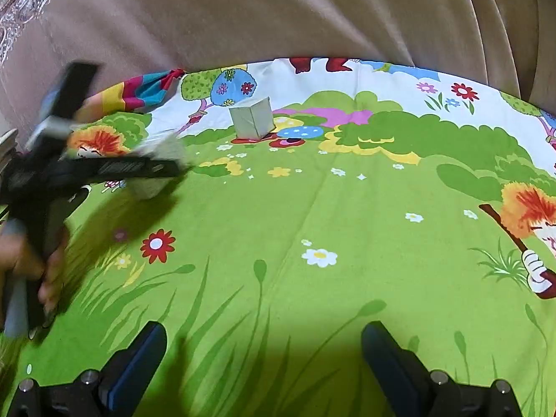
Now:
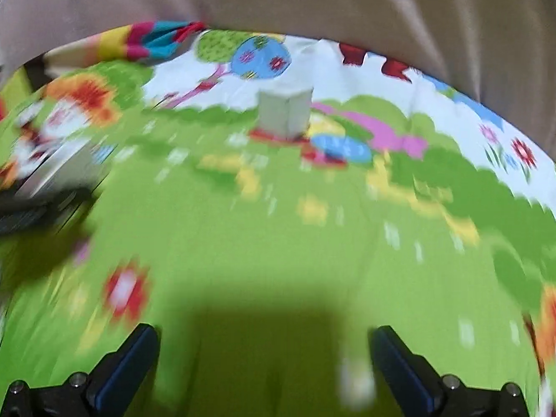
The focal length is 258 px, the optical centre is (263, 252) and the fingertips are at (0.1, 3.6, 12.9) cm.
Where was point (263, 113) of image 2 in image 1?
[236, 123]
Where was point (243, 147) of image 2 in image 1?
[228, 150]
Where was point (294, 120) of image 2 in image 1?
[260, 123]
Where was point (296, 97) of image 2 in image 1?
[256, 104]
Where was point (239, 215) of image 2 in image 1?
[229, 186]
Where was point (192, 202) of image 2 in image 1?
[196, 187]
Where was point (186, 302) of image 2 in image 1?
[199, 241]
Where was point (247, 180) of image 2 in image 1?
[233, 167]
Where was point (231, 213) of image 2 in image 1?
[224, 185]
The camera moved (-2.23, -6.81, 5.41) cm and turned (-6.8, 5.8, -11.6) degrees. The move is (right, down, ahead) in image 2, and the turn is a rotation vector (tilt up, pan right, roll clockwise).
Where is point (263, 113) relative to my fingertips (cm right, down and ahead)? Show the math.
Same point in image 1: (236, 123)
Lens distortion: too large to triangulate
Depth by eye ≈ 19.6 cm
Right of the camera ≈ 0.0 cm
Down from the camera ≈ -11.8 cm
From the fingertips = (right, down, depth) - fingertips = (0.0, -11.8, 19.6) - (0.1, 3.6, 12.9) = (-0.1, -15.4, 6.7) cm
Between the fingers? no
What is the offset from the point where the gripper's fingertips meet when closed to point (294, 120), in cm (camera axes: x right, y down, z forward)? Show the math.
Same point in image 1: (260, 123)
Lens distortion: too large to triangulate
Depth by eye ≈ 19.6 cm
Right of the camera ≈ 2.6 cm
Down from the camera ≈ -11.1 cm
From the fingertips = (right, down, depth) - fingertips = (2.6, -11.1, 19.6) - (0.1, 3.6, 12.9) = (2.5, -14.7, 6.7) cm
Between the fingers? no
